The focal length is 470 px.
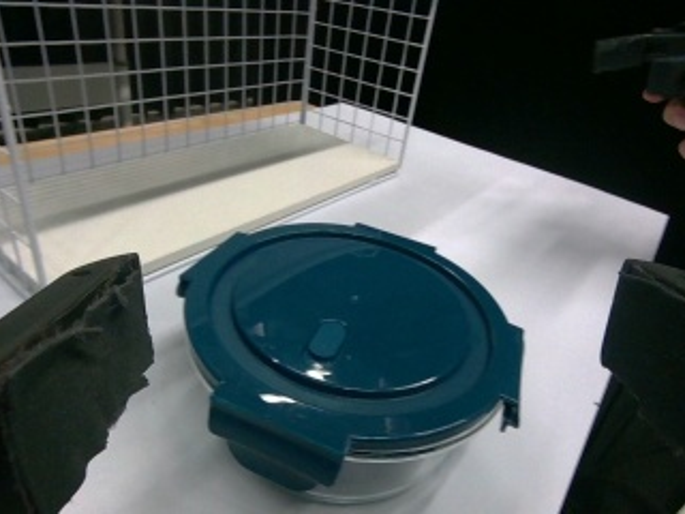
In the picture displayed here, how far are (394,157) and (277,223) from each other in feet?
0.791

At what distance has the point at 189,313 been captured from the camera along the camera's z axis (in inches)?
7.35

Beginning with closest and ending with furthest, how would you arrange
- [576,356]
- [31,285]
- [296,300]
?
[296,300]
[31,285]
[576,356]

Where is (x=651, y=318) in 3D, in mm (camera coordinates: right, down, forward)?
(51, 10, 77)

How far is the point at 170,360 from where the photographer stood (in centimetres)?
25.4

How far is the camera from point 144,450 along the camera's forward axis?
0.678 ft

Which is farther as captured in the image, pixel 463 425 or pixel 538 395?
pixel 538 395

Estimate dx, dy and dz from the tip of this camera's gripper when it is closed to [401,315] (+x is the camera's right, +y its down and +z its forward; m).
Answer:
(0.019, 0.019, 0.094)

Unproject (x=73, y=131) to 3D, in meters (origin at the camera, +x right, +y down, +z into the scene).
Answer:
(-0.292, -0.136, 0.496)

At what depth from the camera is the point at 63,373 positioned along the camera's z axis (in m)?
0.063

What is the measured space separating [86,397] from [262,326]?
118 millimetres

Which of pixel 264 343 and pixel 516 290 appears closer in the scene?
pixel 264 343

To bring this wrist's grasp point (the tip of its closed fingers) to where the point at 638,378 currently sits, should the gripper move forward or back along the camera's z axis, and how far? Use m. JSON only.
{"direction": "back", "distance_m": 0.034}

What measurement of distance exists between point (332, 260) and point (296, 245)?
0.022 metres

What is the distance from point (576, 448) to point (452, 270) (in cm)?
11.5

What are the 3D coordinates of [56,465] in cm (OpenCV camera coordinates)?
(-3.9, 2.8, 6.1)

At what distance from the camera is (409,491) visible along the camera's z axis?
211 millimetres

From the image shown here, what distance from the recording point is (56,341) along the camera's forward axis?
0.202 feet

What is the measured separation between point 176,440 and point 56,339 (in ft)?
0.570

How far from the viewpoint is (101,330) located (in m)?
0.071

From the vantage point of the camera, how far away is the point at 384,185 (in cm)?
51.5

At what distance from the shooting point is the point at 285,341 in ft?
0.594

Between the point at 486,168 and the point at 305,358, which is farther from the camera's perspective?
the point at 486,168

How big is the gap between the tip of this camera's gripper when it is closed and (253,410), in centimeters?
6.7

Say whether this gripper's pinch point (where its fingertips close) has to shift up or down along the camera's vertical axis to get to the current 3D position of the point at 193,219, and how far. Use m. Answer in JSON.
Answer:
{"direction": "up", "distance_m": 0.037}

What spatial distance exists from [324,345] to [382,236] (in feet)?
0.320

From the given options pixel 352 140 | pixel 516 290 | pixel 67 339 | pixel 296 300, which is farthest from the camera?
pixel 352 140
